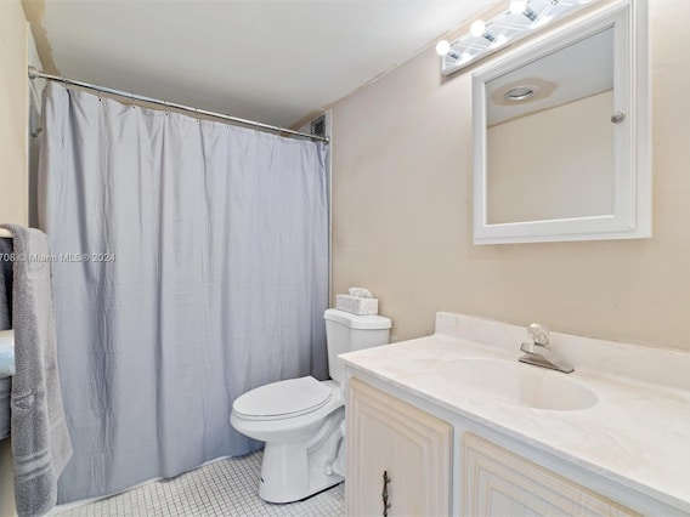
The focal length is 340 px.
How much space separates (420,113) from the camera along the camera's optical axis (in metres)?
1.57

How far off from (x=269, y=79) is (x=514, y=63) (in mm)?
1261

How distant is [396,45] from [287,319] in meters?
1.59

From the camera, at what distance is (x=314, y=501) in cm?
160

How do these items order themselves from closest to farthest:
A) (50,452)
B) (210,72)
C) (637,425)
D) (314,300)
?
(637,425) < (50,452) < (210,72) < (314,300)

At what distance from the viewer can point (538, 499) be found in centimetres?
65

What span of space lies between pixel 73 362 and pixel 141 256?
0.55m

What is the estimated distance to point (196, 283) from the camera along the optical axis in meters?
1.84

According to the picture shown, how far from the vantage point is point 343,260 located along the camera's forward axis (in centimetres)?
214

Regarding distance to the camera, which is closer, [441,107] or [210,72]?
[441,107]

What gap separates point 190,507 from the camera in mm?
1556

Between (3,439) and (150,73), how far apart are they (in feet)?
5.66

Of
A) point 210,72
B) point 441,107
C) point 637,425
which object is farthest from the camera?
point 210,72

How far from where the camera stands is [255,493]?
1.65 metres

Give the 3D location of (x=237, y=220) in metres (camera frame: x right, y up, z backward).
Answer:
(-0.62, 0.22, -1.96)

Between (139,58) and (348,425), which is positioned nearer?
(348,425)

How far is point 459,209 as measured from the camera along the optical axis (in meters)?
1.41

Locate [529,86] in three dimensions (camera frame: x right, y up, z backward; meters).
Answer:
(0.64, 0.60, -1.18)

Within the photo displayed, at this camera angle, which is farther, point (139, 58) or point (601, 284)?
point (139, 58)

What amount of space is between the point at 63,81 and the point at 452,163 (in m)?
1.77

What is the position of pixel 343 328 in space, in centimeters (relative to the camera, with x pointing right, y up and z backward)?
(-1, -37, -181)

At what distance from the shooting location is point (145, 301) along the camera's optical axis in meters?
1.71

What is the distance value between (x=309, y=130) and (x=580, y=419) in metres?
2.27
